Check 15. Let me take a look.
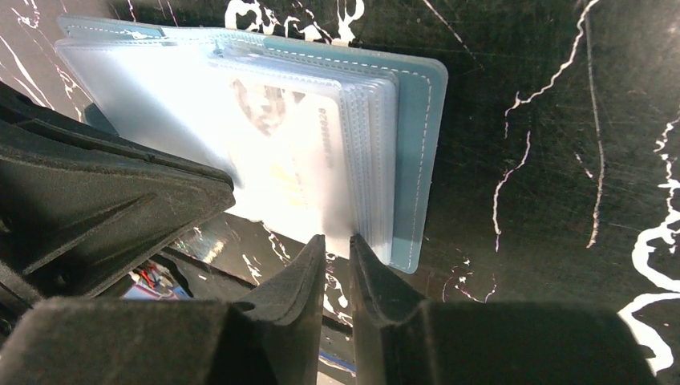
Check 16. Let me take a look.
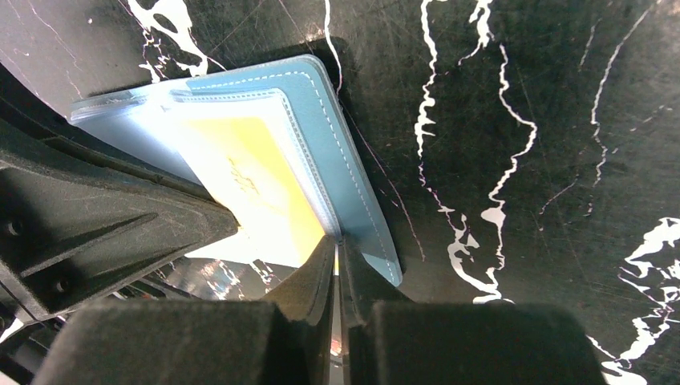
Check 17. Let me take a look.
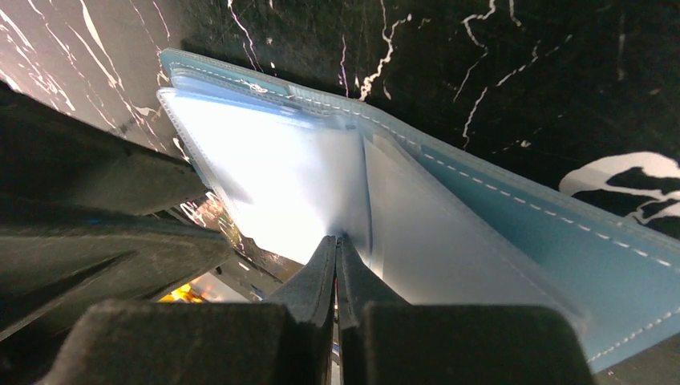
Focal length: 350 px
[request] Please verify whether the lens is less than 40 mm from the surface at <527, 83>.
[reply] nope
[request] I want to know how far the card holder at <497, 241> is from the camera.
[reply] Close to 90 mm.
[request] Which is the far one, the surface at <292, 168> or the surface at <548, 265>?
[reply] The surface at <292, 168> is further away.
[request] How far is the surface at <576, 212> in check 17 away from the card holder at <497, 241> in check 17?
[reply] Approximately 20 mm.
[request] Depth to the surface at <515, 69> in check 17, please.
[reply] The depth is 64 mm.
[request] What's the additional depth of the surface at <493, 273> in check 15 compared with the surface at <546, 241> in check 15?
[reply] Around 24 mm deeper.
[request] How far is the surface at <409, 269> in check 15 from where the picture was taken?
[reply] Depth: 168 mm.
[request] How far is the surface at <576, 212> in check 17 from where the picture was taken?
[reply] Its depth is about 75 mm.
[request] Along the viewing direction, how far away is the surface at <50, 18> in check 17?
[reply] Roughly 165 mm from the viewpoint.
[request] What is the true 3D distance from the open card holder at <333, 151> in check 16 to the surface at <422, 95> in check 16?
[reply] Best guess: 35 mm.
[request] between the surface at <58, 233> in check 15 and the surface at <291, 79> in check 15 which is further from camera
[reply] The surface at <58, 233> in check 15 is the farther one.
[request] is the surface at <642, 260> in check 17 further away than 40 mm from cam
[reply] yep
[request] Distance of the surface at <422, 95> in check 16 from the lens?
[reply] Maybe 93 mm.
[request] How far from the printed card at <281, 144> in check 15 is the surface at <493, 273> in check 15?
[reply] Around 100 mm.
